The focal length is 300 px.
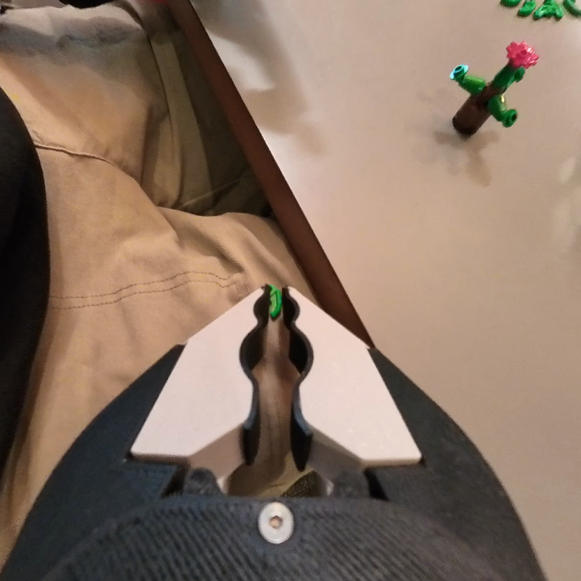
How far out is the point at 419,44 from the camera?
205mm

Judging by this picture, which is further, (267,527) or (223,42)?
(223,42)

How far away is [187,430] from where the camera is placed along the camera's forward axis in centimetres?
6.5

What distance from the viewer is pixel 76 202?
0.168 meters

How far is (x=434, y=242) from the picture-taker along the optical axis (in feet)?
0.501

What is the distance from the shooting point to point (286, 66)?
17.9 cm

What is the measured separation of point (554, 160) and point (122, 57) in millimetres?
287

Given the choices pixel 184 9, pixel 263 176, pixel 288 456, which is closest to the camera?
pixel 288 456

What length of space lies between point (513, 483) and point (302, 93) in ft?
0.684

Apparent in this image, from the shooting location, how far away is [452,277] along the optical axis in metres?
0.147

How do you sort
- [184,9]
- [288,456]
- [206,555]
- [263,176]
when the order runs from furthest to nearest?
1. [184,9]
2. [263,176]
3. [288,456]
4. [206,555]

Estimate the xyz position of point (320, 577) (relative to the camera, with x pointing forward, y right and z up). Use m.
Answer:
(0.040, 0.004, -0.042)

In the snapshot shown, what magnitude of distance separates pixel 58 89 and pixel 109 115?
30mm

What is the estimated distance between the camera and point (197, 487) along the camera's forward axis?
0.054 metres

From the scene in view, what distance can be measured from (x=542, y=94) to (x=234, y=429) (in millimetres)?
267

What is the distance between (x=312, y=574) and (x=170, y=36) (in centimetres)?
32.4

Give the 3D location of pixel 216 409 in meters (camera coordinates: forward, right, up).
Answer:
(0.071, -0.019, -0.030)

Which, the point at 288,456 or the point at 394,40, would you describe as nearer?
the point at 288,456

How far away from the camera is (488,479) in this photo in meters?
0.059

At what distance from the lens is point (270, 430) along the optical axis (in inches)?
5.59

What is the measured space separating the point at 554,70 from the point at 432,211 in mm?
153

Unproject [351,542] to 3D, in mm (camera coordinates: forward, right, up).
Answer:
(45, 10, -40)
